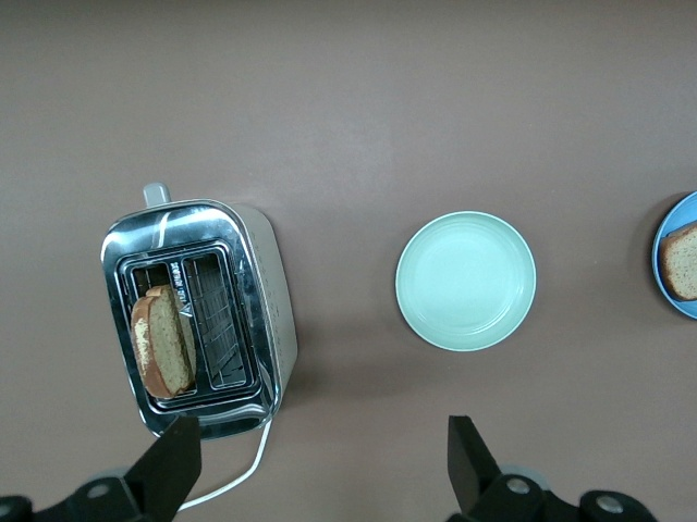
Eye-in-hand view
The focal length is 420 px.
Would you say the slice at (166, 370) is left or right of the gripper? Measured against the claw, the slice at (166, 370) lies left.
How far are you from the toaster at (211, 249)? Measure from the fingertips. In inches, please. The toaster at (211, 249) is located 11.6 in from the end effector's fingertips.
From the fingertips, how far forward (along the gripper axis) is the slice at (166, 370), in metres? The slice at (166, 370) lies ahead of the gripper tips, along the gripper axis, by 0.226 m.
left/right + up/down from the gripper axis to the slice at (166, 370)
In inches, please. The in-plane displacement from the gripper axis to the slice at (166, 370) amounts to 6.5 in left and 2.2 in down.
